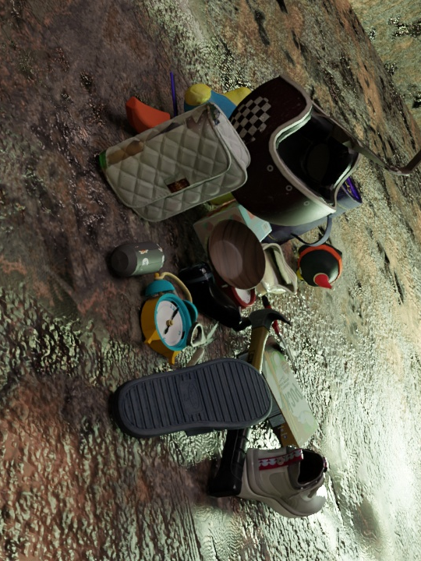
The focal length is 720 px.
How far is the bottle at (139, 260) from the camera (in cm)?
101.9
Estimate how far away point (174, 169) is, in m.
1.00
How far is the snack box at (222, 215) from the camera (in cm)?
124.6
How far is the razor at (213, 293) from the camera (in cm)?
115.5
